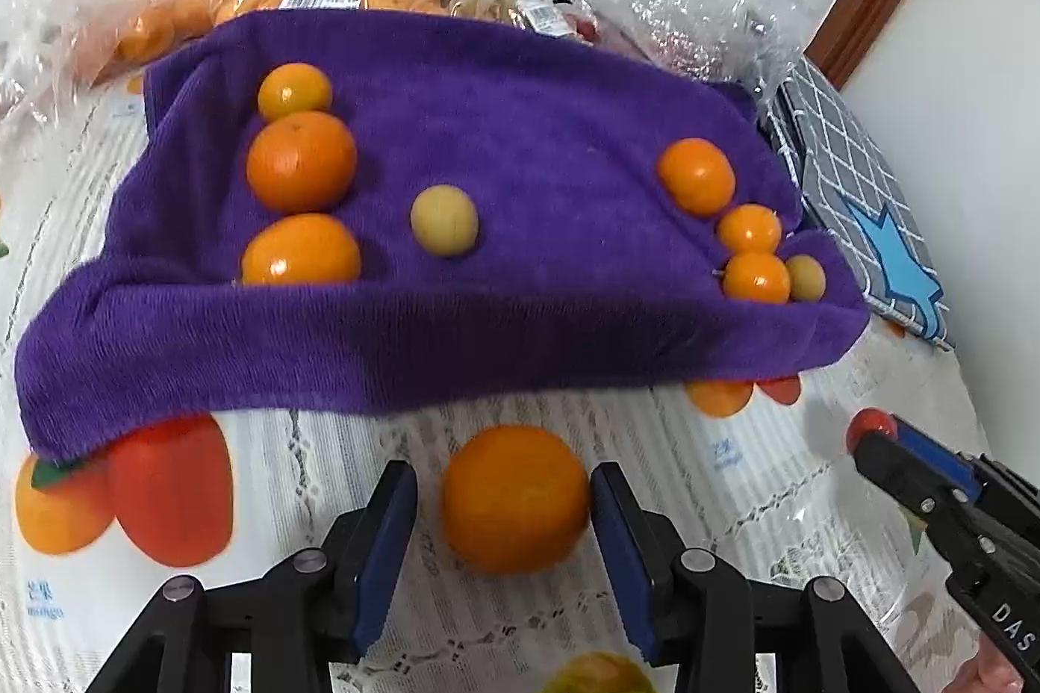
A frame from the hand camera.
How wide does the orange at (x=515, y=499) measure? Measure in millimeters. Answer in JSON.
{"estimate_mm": 37}
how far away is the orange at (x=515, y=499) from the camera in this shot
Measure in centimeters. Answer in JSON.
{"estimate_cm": 10}
